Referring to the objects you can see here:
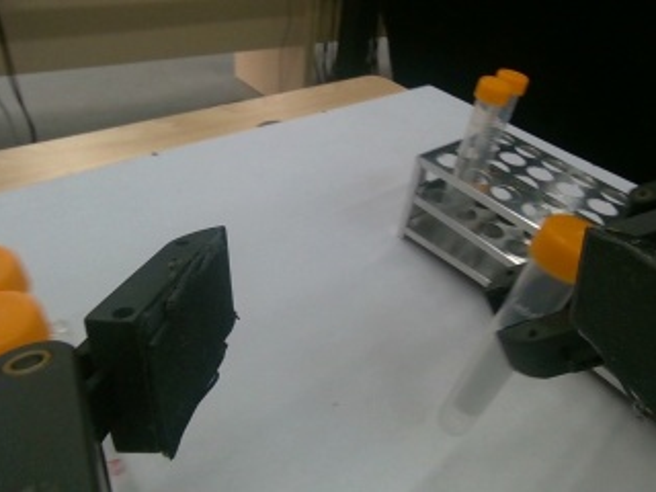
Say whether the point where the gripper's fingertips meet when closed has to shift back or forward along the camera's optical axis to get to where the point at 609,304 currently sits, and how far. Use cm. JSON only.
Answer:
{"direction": "back", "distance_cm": 2.8}

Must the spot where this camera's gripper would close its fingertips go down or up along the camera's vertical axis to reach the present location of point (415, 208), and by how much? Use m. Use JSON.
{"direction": "up", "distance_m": 0.031}

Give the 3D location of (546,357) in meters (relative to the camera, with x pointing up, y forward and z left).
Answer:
(-0.035, 0.136, -0.069)

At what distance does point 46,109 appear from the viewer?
1847 mm

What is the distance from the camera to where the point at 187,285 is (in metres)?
0.078

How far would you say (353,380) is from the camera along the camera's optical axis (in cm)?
25.0

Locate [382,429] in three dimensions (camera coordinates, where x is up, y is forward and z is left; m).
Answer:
(-0.095, 0.229, -0.028)

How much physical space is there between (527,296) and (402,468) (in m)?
0.124

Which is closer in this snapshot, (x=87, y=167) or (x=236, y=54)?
(x=87, y=167)

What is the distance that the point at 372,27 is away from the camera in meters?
1.458

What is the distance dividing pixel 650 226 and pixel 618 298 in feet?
0.285

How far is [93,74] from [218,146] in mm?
2121

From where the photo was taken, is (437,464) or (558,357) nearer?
(558,357)

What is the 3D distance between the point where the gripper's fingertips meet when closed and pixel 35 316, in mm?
93

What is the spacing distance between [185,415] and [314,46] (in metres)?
1.878

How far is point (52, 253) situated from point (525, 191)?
0.312 metres

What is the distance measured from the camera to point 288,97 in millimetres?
586

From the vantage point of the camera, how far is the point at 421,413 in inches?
9.37

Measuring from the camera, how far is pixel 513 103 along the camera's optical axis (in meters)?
0.295

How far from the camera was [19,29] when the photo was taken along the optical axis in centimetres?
123.7

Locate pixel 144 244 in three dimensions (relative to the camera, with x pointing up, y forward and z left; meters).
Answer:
(0.001, 0.317, 0.126)

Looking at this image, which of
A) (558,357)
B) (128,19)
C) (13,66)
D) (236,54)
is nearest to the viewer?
(558,357)

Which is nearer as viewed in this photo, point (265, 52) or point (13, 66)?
point (13, 66)

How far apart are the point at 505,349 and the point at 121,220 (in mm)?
287

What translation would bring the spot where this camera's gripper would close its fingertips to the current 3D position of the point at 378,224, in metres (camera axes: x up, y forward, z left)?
(0.020, 0.252, -0.024)

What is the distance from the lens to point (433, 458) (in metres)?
0.219

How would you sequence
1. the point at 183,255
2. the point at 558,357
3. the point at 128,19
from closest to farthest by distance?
the point at 183,255 < the point at 558,357 < the point at 128,19
